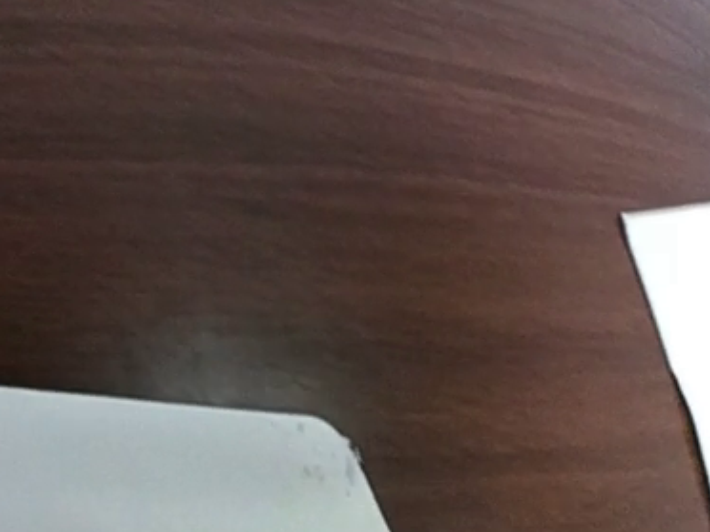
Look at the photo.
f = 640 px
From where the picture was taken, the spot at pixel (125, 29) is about 13 cm away.
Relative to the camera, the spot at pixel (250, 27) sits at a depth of 15 cm.
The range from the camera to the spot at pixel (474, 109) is 18 cm.
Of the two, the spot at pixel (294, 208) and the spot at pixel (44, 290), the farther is the spot at pixel (294, 208).
